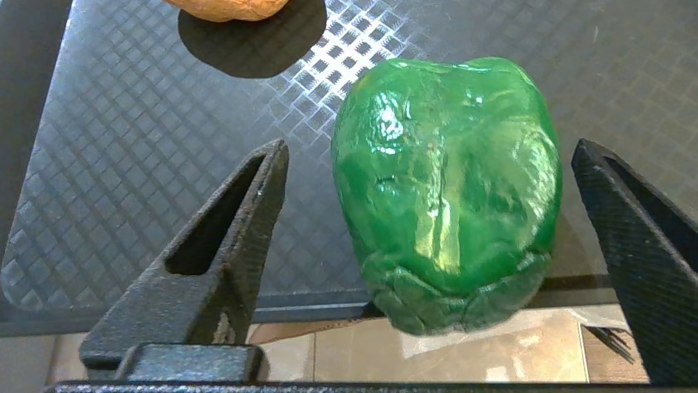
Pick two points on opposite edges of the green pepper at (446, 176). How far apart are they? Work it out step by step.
Physical size ≈ 8.3 cm
Edge pixels: (437, 63), (460, 330)
Size in the image = sqrt((460 - 437)^2 + (330 - 63)^2) = 268 px
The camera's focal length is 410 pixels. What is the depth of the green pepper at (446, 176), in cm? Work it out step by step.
Distance = focal length * physical size / size in the image = 410 * 8.3 / 268 = 12.7 cm
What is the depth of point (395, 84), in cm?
13.2
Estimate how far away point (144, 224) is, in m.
0.20
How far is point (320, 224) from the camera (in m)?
0.19
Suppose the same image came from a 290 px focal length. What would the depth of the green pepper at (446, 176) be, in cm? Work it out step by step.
Distance = focal length * physical size / size in the image = 290 * 8.3 / 268 = 9.0 cm
